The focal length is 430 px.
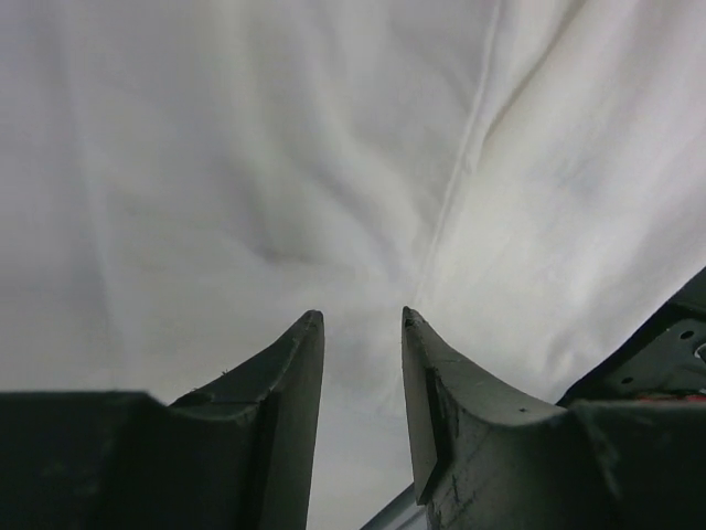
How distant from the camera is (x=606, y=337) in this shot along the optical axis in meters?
0.223

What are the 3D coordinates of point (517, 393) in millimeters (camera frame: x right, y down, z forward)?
(29, 23, 78)

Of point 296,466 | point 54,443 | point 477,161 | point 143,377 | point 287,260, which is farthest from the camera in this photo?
point 143,377

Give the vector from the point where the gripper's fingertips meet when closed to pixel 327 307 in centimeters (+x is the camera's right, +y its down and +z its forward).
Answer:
(-1.5, -0.1, 4.1)

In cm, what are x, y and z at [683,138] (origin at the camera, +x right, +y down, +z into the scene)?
(11.6, -4.5, 15.2)

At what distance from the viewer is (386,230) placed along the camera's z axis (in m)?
0.166

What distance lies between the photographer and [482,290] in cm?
19.3

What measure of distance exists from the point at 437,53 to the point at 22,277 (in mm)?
170

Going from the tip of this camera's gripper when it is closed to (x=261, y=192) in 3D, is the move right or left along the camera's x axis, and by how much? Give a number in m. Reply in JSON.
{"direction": "left", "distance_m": 0.035}

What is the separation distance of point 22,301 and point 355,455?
0.207 metres

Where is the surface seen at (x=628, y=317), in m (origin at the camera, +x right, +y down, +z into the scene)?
(0.136, 0.026, 0.215)

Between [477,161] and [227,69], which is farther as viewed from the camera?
[477,161]

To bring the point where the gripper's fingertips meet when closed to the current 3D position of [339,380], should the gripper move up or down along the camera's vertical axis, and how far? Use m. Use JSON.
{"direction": "down", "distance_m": 0.041}

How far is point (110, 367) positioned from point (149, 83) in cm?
13.9

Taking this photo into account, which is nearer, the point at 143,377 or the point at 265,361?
the point at 265,361

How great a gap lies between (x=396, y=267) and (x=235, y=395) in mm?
112

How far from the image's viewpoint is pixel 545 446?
0.037 meters

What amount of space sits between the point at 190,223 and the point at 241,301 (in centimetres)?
4.2

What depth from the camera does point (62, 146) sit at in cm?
13.2

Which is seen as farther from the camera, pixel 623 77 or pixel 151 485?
pixel 623 77

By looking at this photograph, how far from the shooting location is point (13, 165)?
0.134 m

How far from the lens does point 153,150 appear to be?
5.35 inches

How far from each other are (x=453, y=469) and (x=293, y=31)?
114 millimetres

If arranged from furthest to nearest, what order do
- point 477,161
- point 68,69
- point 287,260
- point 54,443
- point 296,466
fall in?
point 287,260 > point 477,161 > point 68,69 > point 296,466 > point 54,443

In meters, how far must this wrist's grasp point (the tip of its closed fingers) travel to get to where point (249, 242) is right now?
0.052

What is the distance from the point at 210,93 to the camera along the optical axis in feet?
0.416

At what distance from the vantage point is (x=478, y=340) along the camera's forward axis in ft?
0.707
